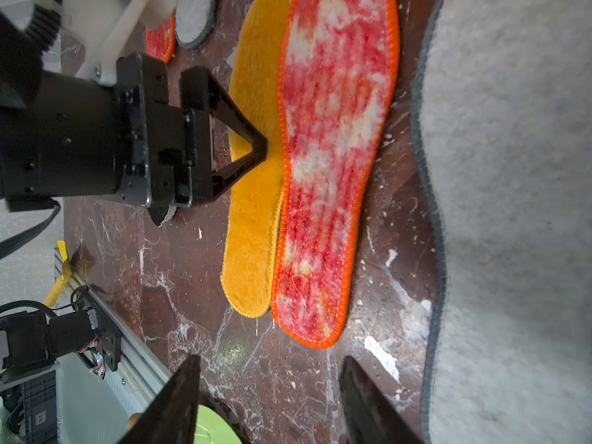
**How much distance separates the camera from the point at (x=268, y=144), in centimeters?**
Roughly 18.9 centimeters.

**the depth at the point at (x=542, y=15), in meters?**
I'd estimate 0.115 meters.

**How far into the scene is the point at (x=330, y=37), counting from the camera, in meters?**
Close to 0.156 meters.

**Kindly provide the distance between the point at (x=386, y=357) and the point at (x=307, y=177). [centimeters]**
About 11.6 centimeters.

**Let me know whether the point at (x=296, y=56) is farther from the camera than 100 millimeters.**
yes

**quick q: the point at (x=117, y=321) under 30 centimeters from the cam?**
no

